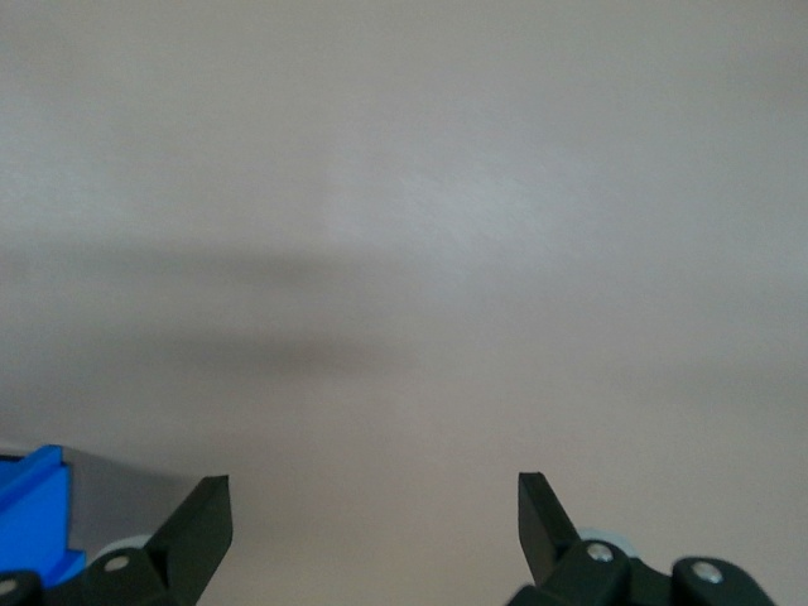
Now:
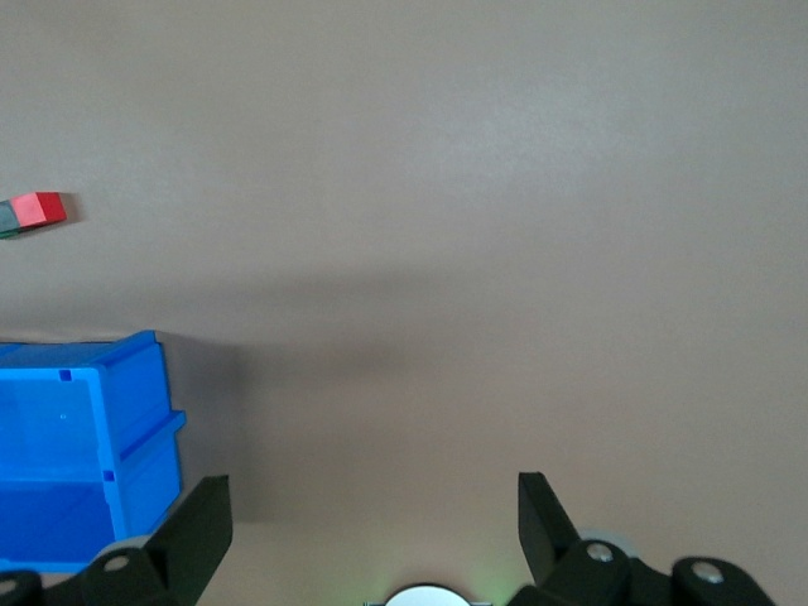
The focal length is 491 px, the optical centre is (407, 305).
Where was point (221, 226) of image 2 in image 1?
[175, 332]
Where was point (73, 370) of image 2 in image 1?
out of view
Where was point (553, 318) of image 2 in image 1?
[555, 483]
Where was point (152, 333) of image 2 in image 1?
[57, 452]
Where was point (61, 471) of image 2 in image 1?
out of view
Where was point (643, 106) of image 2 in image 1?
[680, 270]
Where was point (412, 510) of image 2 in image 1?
out of view
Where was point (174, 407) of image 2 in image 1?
[72, 545]
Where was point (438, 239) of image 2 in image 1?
[441, 381]
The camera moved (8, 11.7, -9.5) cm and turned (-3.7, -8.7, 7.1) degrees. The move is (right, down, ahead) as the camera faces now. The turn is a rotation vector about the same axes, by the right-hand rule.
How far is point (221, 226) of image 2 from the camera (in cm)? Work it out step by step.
In image 1: (175, 332)
Lens distortion: small
Corrected for the turn = (175, 332) rotated by (3.7, 8.7, -7.1) degrees = (264, 322)
Disparity in y = 322 - 226 = 96 px
Pixels from centre = 322 - 305 = 17 px
Depth = (focal length * move down - pixels from centre * move ahead) / disparity = (491 * 11.7 - 17 * (-9.5)) / 96 = (5744.7 - (-161.5)) / 96 = 5906.2 / 96 = 61.5 cm
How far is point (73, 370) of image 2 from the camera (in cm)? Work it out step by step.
In image 1: out of view, so can't triangulate
Depth by eye ≈ 50.2 cm
